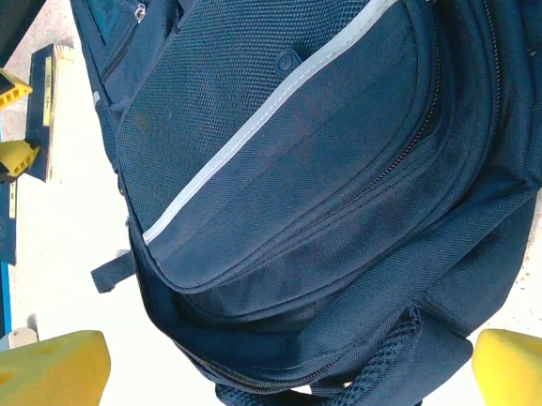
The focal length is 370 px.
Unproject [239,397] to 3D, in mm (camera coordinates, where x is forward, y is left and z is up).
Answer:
(219, 19, -117)

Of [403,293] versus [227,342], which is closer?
[403,293]

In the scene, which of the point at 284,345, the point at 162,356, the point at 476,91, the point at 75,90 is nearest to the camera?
the point at 476,91

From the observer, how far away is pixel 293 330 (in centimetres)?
20.8

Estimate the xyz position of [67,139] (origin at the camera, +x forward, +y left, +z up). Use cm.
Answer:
(50.6, 27.7, 8.7)

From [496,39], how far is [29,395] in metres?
0.174

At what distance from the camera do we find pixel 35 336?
22.39 inches

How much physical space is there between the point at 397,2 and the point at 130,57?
23.4 centimetres

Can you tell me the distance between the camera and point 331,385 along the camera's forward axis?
0.604 feet

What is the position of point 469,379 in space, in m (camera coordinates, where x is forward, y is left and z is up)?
(0.183, -0.102, -0.091)

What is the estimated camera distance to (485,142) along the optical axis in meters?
0.135

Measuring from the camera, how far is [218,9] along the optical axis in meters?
0.191

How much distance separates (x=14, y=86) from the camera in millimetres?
428

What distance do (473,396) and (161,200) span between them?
0.215 meters

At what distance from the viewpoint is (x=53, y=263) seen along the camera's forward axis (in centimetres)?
53.2

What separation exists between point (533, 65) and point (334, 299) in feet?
0.410

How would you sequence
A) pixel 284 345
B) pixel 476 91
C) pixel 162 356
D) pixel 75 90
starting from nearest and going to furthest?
pixel 476 91 < pixel 284 345 < pixel 162 356 < pixel 75 90

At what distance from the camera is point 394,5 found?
13.2 cm

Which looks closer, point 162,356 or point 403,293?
point 403,293

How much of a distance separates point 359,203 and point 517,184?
61 mm

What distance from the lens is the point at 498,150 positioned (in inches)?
5.47

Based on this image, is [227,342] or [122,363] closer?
[227,342]

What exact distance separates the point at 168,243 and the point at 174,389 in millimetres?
173
